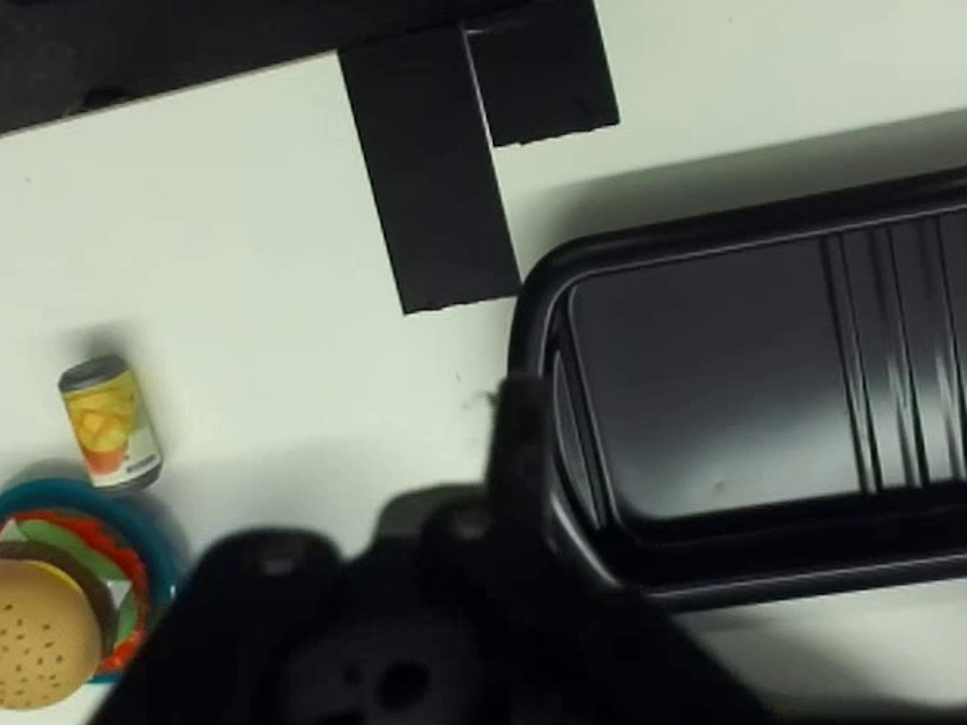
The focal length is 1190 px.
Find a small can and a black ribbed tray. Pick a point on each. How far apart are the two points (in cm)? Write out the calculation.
Small can: at (112, 423), depth ~ 49.5 cm
Black ribbed tray: at (725, 377), depth ~ 47.2 cm
Difference in the image plane ~ 25.2 cm
Depth difference = 49.5 - 47.2 = 2.3 cm
Total distance = sqrt(difference in the image plane**2 + depth difference**2) = sqrt(25.2**2 + 2.3**2) = 25.3 cm
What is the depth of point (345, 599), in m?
0.115
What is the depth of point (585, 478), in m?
0.478
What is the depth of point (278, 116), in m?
0.473
